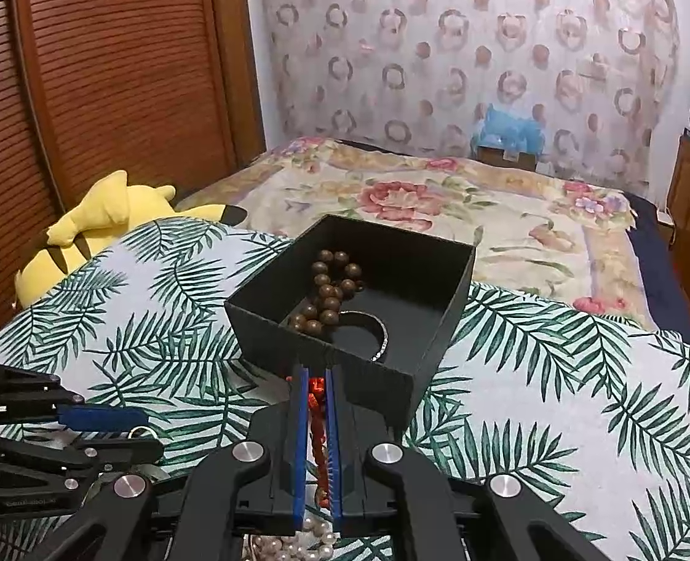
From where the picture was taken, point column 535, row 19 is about 1.363 m away.
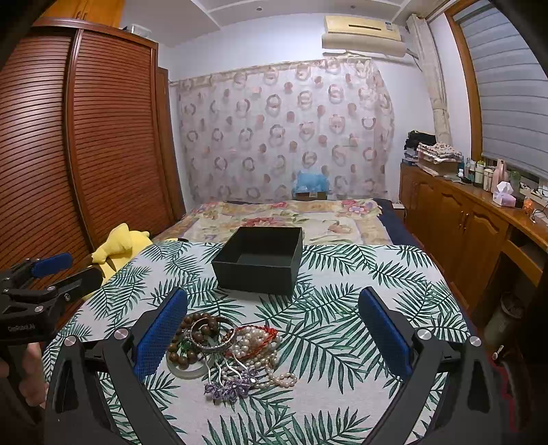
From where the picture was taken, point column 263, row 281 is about 0.312 m away.
